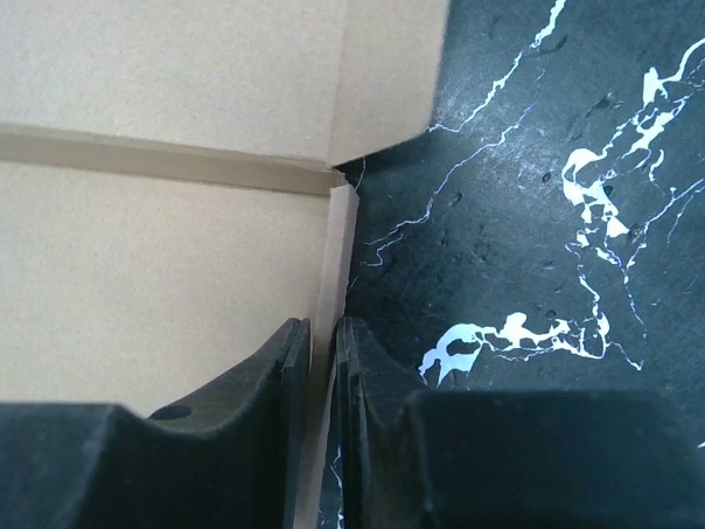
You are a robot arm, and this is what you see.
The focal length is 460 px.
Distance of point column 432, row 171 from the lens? 15.4 cm
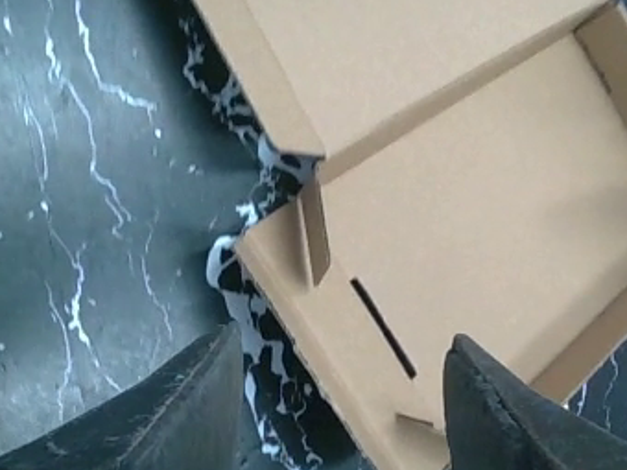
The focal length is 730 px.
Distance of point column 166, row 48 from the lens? 26.7 cm
